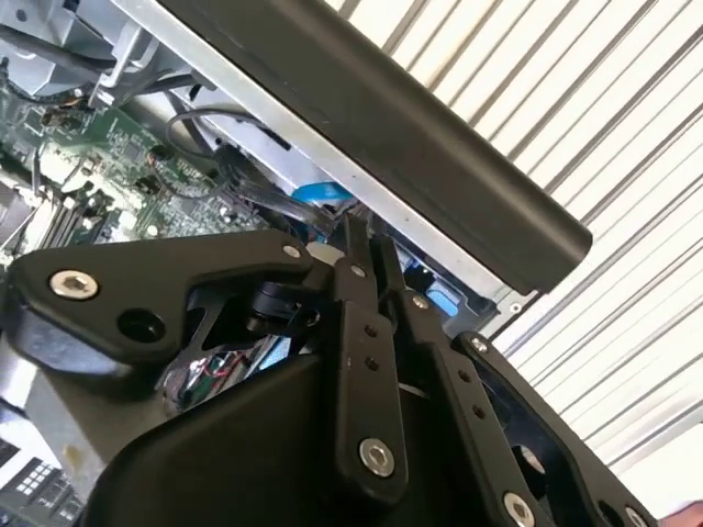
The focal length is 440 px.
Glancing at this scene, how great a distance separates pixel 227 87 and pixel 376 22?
0.543 ft

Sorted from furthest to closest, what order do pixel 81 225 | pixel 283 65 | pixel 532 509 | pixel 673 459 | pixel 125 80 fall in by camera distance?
pixel 673 459
pixel 81 225
pixel 125 80
pixel 283 65
pixel 532 509

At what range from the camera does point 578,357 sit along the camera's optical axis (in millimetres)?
378

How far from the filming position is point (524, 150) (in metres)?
0.317

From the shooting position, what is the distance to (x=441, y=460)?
0.256 ft

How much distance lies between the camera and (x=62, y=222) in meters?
0.362

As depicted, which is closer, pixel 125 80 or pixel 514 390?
pixel 514 390

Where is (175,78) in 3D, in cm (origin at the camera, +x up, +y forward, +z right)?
(9.5, 22.5, -9.1)

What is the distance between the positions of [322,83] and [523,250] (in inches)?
4.12

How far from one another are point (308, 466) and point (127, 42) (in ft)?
0.607

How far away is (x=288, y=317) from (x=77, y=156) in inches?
13.04

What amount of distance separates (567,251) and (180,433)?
165 millimetres

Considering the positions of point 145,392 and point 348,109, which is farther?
point 348,109

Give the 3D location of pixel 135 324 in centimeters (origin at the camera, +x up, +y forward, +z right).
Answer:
(-1.0, 7.2, -3.5)

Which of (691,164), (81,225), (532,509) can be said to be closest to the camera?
(532,509)

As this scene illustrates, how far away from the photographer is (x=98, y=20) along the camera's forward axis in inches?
8.93

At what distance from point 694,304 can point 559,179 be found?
0.508 ft

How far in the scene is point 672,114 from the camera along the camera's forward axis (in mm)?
297

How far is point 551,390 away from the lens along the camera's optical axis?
39.3cm

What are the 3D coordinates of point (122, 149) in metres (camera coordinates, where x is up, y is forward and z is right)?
(0.089, 0.344, -0.181)

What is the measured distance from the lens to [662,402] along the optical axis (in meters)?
0.382

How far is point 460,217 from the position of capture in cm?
17.7

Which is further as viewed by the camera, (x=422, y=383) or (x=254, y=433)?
(x=422, y=383)
